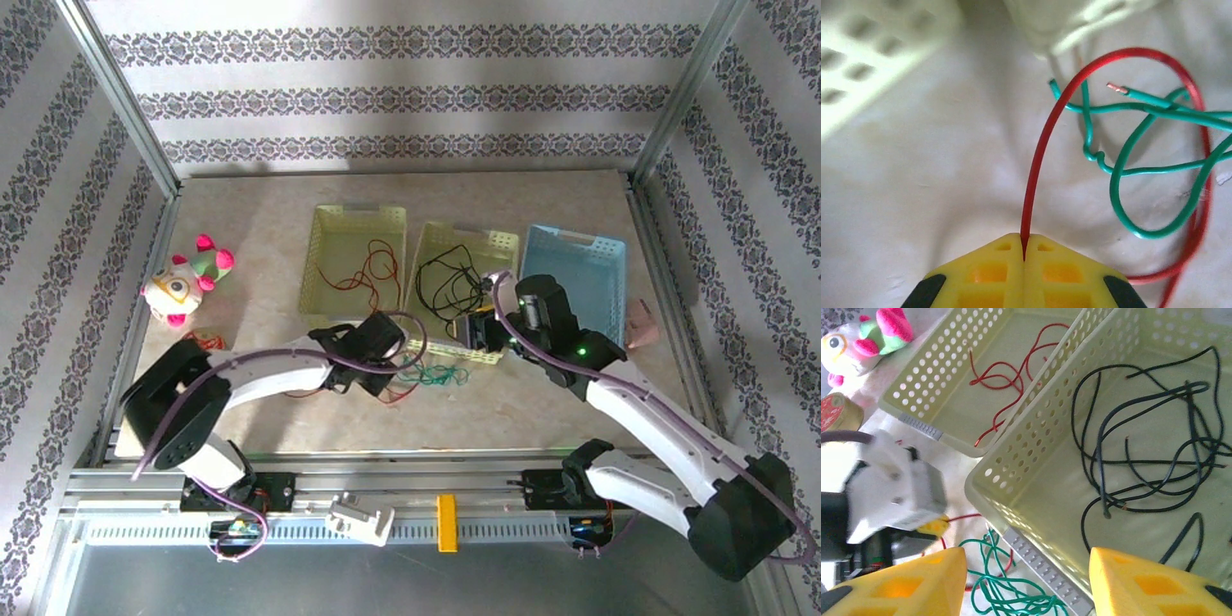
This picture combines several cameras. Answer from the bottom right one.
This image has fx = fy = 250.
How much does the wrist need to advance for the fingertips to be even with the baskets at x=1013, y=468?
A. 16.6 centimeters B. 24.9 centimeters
A. 16.6 centimeters
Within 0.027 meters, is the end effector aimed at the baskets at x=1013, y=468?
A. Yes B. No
B. No
